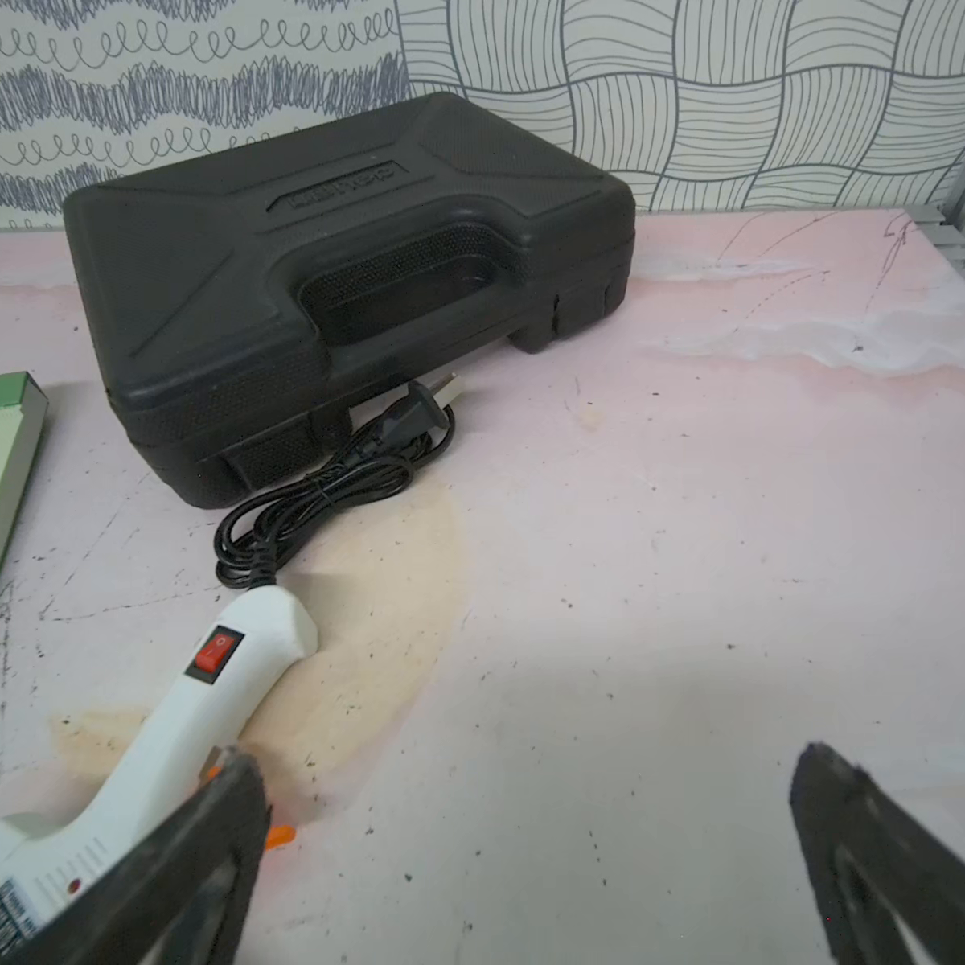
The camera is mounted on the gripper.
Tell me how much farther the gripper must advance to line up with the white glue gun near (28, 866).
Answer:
0.013m
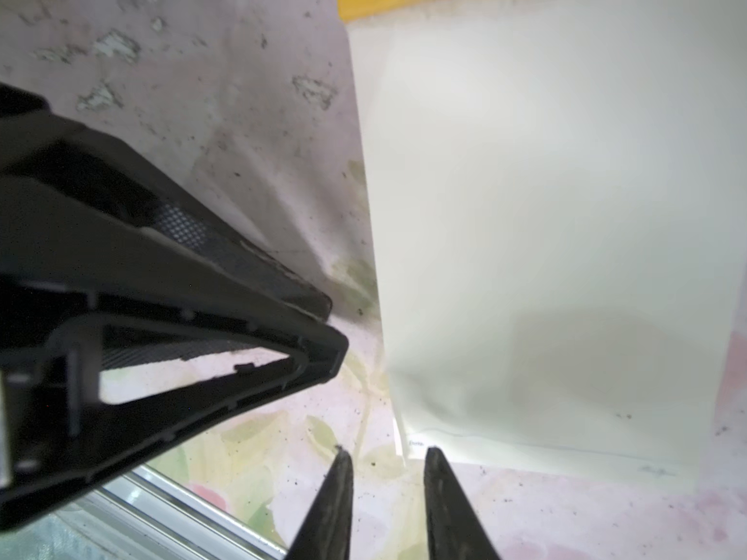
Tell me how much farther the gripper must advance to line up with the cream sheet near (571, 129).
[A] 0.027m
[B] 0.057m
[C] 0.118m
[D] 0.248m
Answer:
[A]
